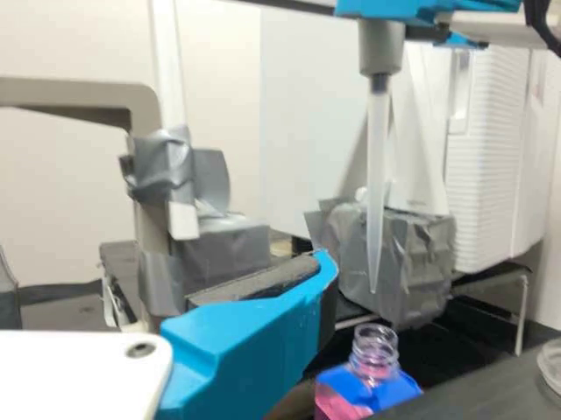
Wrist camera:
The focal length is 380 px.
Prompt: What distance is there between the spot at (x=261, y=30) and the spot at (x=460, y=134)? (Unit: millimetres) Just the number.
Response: 402

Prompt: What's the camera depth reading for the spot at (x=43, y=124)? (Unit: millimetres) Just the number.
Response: 873

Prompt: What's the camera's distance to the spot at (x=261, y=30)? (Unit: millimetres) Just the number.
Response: 675

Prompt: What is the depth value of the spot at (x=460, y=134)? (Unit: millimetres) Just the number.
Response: 448

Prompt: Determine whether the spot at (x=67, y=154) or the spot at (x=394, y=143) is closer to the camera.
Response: spot at (x=394, y=143)

